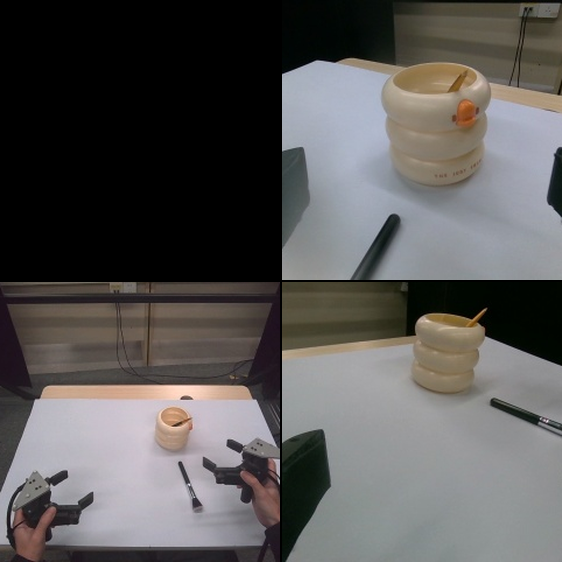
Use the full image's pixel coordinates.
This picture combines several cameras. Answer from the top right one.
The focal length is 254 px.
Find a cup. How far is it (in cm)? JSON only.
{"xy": [437, 123], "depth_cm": 20.6}
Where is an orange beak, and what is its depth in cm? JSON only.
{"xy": [465, 112], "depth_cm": 20.3}
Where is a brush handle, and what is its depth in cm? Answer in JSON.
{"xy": [377, 245], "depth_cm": 19.7}
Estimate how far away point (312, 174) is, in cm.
28.8
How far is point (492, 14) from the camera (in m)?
1.348
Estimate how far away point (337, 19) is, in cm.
105.0
